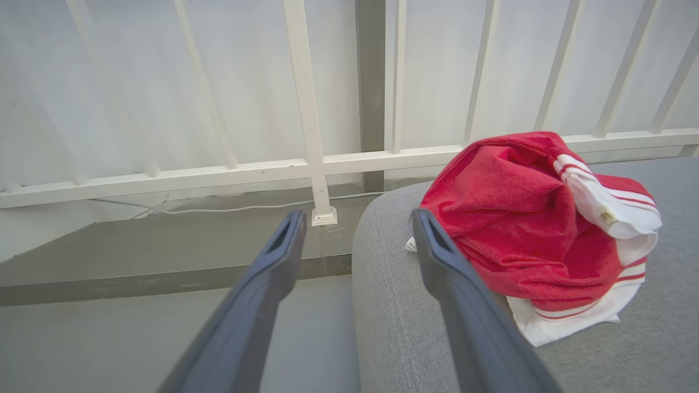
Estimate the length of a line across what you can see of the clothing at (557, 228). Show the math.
Actual size ≈ 17.2 cm
Endpoints: (486, 139), (622, 308)
Size in pixels = √((622 - 486)² + (308 - 139)²) = 217 px
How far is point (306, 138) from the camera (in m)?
0.630
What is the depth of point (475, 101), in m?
0.627
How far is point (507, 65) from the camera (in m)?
0.842
